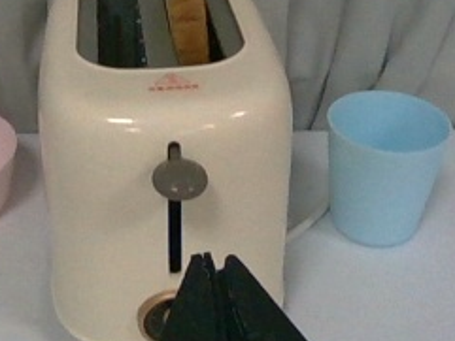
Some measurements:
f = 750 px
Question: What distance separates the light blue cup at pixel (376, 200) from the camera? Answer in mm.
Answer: 468 mm

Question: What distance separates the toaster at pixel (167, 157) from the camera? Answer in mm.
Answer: 340 mm

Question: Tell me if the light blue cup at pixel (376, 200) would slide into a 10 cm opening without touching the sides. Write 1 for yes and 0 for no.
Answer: 1

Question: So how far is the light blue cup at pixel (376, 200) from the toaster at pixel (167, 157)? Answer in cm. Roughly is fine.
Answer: 19 cm

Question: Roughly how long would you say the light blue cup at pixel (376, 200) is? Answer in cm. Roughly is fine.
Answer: 10 cm

